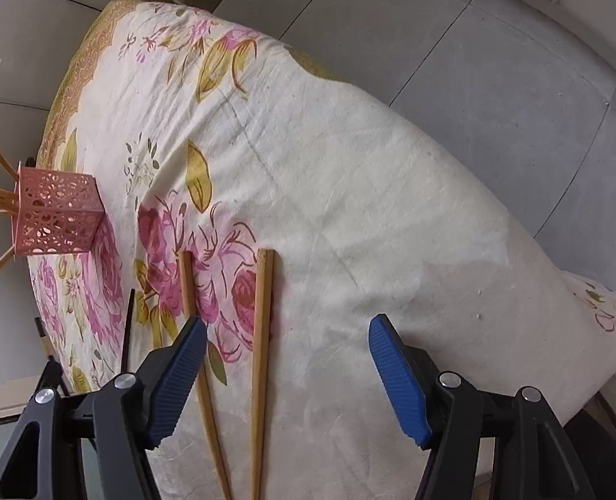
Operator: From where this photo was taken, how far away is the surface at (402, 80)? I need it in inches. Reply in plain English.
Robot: From the viewpoint of this photo, the surface at (402, 80) is 16.3 inches away.
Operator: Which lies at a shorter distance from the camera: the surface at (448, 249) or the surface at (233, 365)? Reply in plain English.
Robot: Of the surface at (448, 249) and the surface at (233, 365), the camera is closer to the surface at (448, 249).
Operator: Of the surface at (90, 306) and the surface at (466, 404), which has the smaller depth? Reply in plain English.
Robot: Between the surface at (466, 404) and the surface at (90, 306), the nearer to the camera turns out to be the surface at (466, 404).
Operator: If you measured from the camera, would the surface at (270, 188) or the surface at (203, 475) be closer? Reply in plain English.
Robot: Comparing how far the surface at (270, 188) and the surface at (203, 475) are from the camera, the nearer is the surface at (270, 188).
